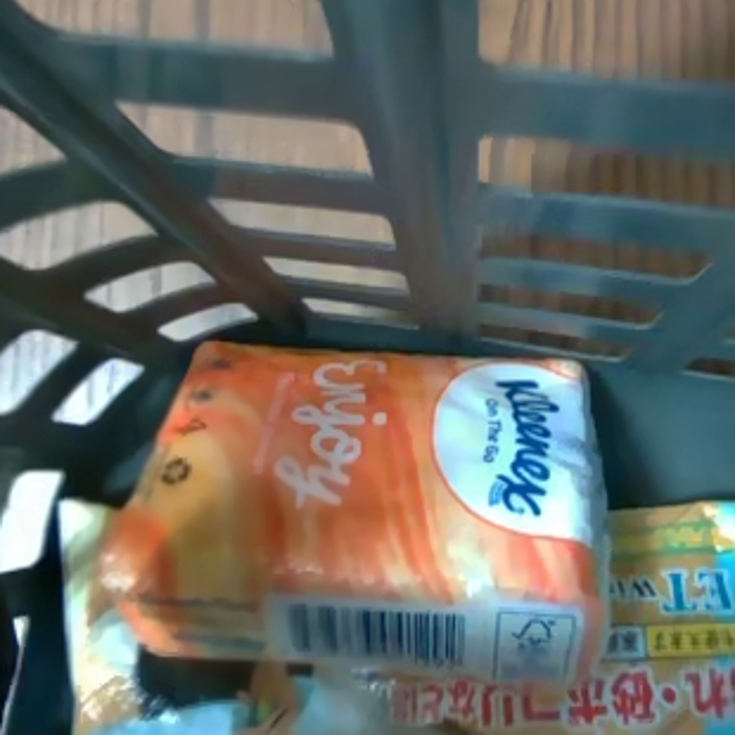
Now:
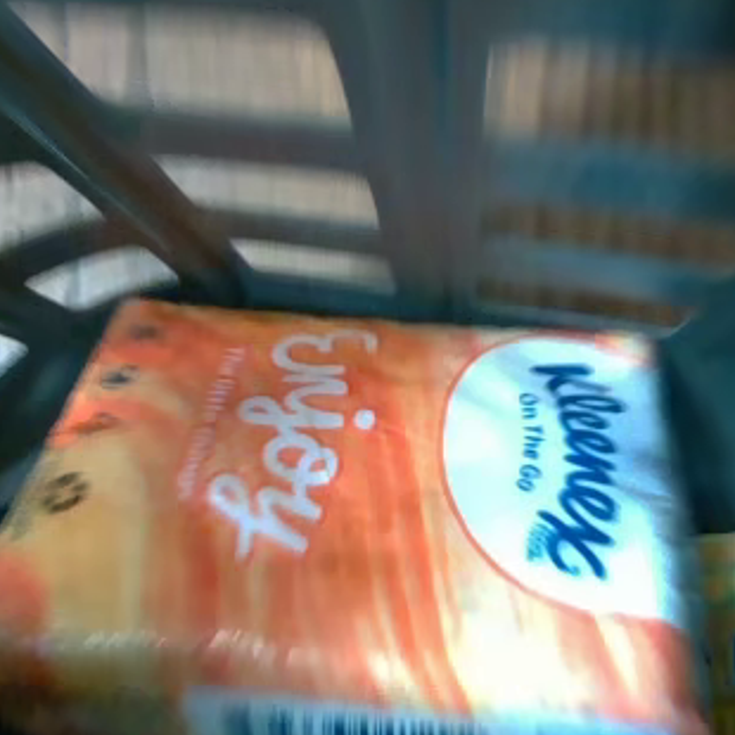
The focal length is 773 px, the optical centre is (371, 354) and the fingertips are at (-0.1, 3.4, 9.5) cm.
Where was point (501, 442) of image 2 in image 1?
[472, 431]
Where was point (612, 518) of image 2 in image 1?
[546, 478]
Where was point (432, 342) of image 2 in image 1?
[424, 366]
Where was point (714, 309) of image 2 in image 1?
[644, 344]
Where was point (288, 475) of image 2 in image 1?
[327, 456]
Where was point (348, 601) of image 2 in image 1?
[371, 534]
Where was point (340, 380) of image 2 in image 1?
[361, 393]
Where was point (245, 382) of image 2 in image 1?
[295, 396]
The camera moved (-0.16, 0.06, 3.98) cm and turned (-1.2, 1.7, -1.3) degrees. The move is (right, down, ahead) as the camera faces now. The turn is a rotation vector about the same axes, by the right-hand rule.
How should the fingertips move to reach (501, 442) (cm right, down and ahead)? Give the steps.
In image 1: (472, 431)
Lens distortion: small
With the camera's turn undone = (472, 431) rotated by (1.2, -1.7, 1.3) degrees = (447, 416)
Shift in x = 447 - 501 = -54 px
Pixels from centre = 447 - 371 = 76 px
Depth = (focal length · move right - pixels from centre · move ahead) / shift = (773 · (-0.16) - 76 · 3.98) / (-54) = (-123.68 - 302.48) / (-54) = -426.16 / (-54) = 7.9 cm
Right of the camera = (x - centre x) · depth / focal length = (501 - 371) · 7.9 / 773 = 1.3 cm
Down from the camera = (y - centre y) · depth / focal length = (442 - 354) · 7.9 / 773 = 0.9 cm
From the fingertips = (right, down, depth) - fingertips = (1.3, 0.9, 7.9) - (-0.1, 3.4, 9.5) = (1.4, -2.5, -1.6) cm
Would closing now pinch that exact spot? no
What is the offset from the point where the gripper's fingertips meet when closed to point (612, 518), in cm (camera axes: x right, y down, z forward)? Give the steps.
In image 1: (546, 478)
Lens distortion: small
With the camera's turn undone = (546, 478) rotated by (1.2, -1.7, 1.3) degrees = (519, 464)
Shift in x = 519 - 612 = -93 px
Pixels from centre = 519 - 371 = 148 px
Depth = (focal length · move right - pixels from centre · move ahead) / shift = (773 · (-0.16) - 148 · 3.98) / (-93) = (-123.68 - 589.04) / (-93) = -712.72 / (-93) = 7.7 cm
Right of the camera = (x - centre x) · depth / focal length = (612 - 371) · 7.7 / 773 = 2.4 cm
Down from the camera = (y - centre y) · depth / focal length = (518 - 354) · 7.7 / 773 = 1.6 cm
From the fingertips = (right, down, depth) - fingertips = (2.4, 1.6, 7.7) - (-0.1, 3.4, 9.5) = (2.5, -1.8, -1.8) cm
Would closing now pinch that exact spot? no
